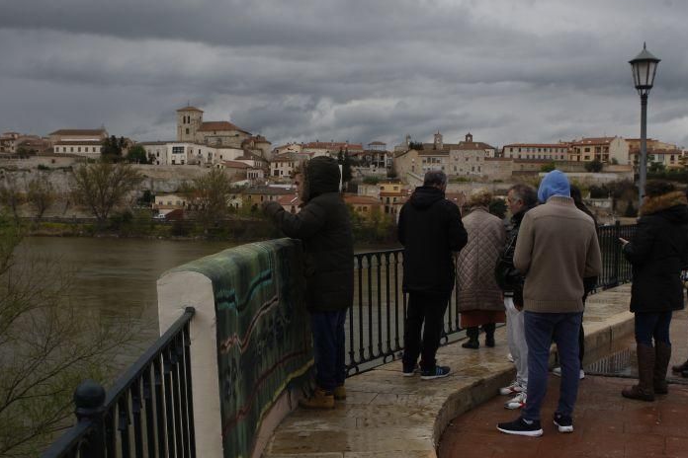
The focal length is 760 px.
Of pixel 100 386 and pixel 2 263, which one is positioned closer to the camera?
pixel 100 386

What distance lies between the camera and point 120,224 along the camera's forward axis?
2510 inches

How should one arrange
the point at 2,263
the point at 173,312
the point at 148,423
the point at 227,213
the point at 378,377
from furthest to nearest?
the point at 227,213 > the point at 2,263 > the point at 378,377 > the point at 173,312 > the point at 148,423

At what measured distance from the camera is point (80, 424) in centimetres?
151

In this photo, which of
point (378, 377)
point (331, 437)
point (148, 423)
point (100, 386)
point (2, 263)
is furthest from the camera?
point (2, 263)

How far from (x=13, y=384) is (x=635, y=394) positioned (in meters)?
9.51

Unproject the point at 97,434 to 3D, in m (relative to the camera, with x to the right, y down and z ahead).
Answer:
(-0.51, 0.43, 1.56)

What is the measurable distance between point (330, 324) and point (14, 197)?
23671mm

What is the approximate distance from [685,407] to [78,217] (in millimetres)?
70547

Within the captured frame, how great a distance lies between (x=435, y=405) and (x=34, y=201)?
4377cm

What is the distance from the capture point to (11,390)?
11.4m

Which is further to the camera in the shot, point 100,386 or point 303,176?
point 303,176

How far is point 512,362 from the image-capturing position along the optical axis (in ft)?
18.5

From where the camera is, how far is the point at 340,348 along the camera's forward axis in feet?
14.8

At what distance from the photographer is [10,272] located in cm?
1289

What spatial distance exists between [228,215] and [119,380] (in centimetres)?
6864

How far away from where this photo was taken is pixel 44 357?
490 inches

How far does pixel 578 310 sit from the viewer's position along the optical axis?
4330mm

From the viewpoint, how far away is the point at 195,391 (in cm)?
275

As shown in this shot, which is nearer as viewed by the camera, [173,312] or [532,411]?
[173,312]

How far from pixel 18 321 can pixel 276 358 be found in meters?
14.8

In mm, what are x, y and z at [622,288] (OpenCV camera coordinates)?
(3738, 807, 10368)

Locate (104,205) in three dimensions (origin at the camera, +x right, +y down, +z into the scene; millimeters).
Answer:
(-20890, -2023, 65732)
